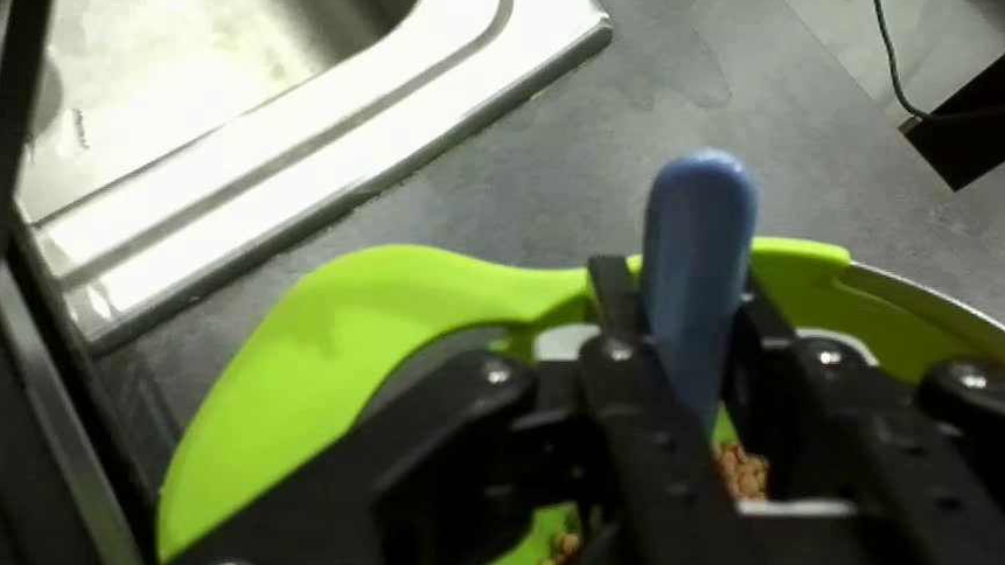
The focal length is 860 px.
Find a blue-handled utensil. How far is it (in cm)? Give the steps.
Pixel: (704, 265)
Edge pixels: (640, 277), (743, 295)
Size in pixels = √((743 - 640)² + (295 - 277)²) = 105 px
Actual size ≈ 1.8 cm
Depth = focal length · actual size / size in pixels = 860 · 1.8 / 105 = 14.7 cm
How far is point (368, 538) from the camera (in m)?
0.089
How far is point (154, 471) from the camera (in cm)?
23.9
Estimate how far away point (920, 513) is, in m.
0.086
